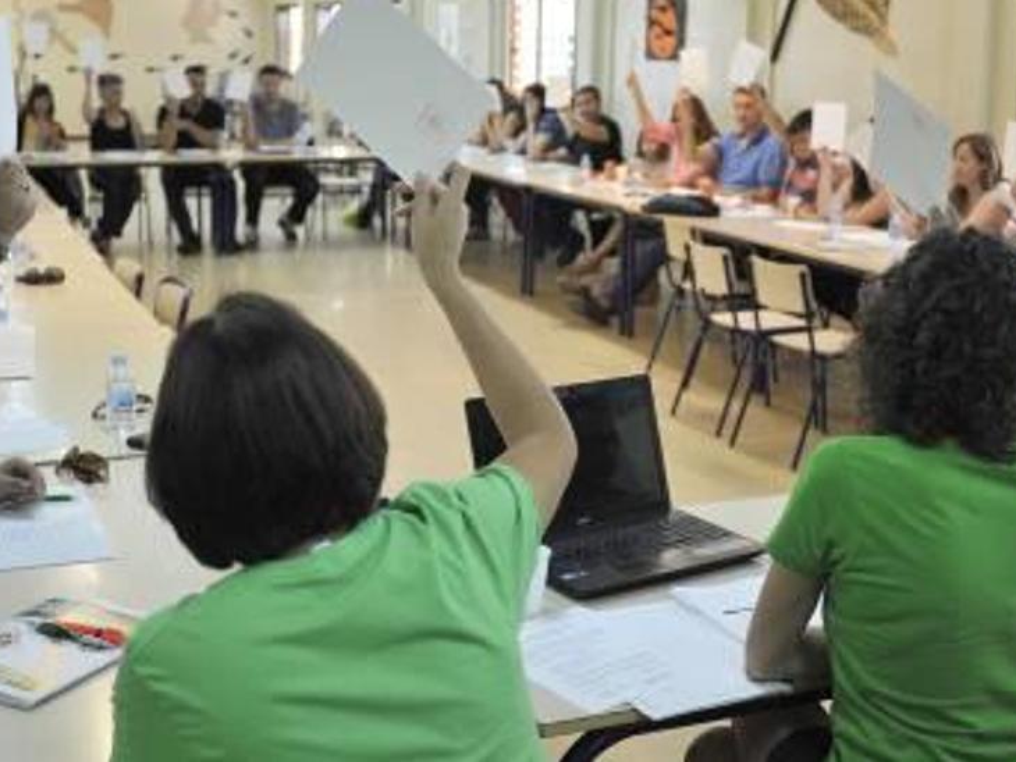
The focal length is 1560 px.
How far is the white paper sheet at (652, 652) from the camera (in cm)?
204.7
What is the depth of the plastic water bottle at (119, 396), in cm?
334.0
